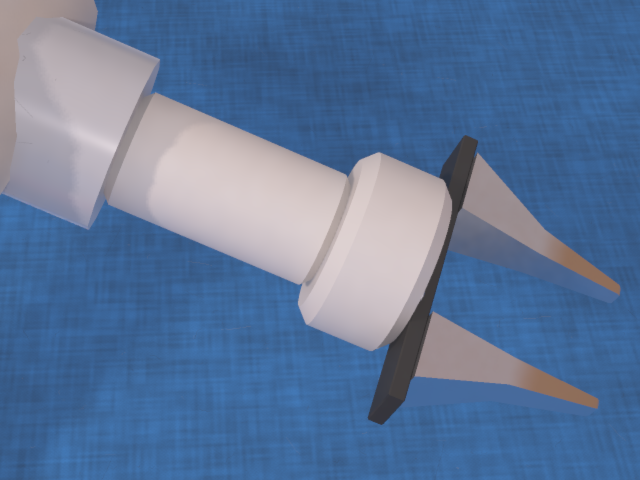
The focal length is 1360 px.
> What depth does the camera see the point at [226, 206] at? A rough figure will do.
About 18 inches from the camera.
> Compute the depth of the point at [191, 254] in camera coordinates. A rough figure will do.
Close to 37 inches.
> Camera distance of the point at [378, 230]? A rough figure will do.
18 inches, roughly.
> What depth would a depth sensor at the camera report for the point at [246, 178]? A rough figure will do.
Looks like 18 inches.
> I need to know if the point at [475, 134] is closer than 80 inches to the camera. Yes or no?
Yes
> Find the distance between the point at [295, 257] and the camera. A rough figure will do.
The camera is 18 inches from the point at [295, 257].
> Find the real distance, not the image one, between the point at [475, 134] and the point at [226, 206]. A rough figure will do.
They're about 25 inches apart.
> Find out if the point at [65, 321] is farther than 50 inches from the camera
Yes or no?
No
